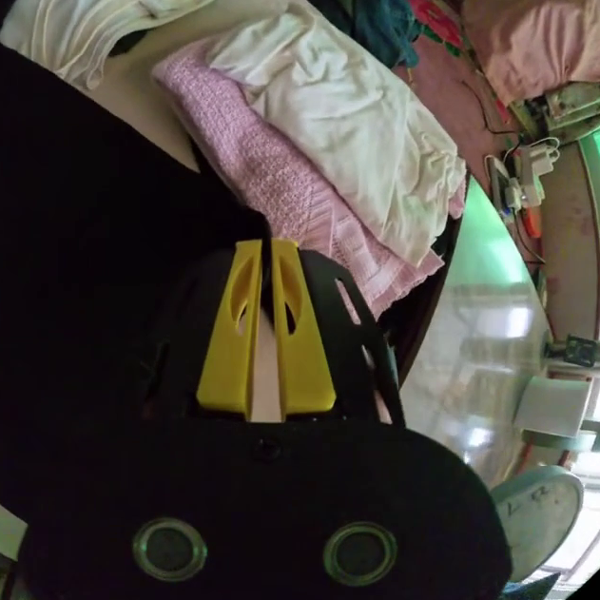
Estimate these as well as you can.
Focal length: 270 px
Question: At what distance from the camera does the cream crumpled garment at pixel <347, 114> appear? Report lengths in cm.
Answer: roughly 21.5 centimetres

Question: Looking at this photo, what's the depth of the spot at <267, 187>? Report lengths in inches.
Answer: roughly 8.4 inches

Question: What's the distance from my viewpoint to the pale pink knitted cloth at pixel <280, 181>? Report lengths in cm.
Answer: roughly 21.3 centimetres

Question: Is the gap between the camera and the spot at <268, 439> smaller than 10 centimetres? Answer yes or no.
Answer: yes

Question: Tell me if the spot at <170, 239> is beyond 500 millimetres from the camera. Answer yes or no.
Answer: no

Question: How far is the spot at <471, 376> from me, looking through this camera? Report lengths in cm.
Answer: roughly 35.3 centimetres

